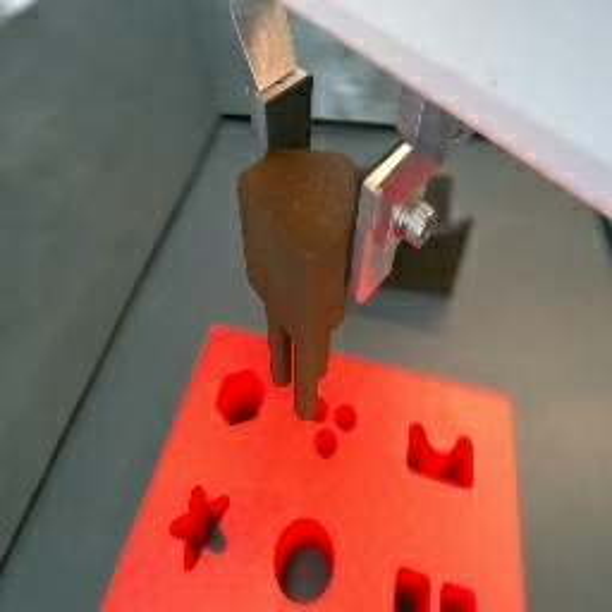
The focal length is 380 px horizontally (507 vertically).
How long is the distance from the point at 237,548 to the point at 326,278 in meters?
0.162

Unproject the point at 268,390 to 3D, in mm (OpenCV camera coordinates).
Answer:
(-22, 45, 277)

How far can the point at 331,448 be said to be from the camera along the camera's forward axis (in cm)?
26.4

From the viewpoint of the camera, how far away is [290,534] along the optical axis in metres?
0.240

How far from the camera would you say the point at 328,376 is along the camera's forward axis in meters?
0.280

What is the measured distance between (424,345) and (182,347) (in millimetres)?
230

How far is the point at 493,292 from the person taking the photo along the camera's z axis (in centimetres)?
37.5

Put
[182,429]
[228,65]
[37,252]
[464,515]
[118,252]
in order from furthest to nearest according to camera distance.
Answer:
[228,65] > [118,252] > [37,252] > [182,429] > [464,515]

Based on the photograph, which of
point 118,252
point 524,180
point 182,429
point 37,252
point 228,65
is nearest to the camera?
point 182,429

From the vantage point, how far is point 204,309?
1.266 ft

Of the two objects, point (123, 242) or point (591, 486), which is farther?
point (123, 242)

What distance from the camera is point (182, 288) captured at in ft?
1.319

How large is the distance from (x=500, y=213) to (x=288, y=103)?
384mm

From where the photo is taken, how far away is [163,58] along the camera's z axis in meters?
0.503

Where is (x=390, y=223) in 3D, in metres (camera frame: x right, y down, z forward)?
(0.026, -0.018, 0.107)

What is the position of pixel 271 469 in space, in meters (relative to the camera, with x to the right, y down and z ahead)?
(-0.018, 0.080, 0.248)

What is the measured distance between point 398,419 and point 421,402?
0.068 ft

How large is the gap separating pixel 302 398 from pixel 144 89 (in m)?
0.428

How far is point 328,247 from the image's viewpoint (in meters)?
0.116

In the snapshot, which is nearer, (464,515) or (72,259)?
(464,515)

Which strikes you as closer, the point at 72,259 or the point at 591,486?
the point at 591,486

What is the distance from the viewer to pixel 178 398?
33.6cm

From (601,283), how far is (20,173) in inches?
22.36
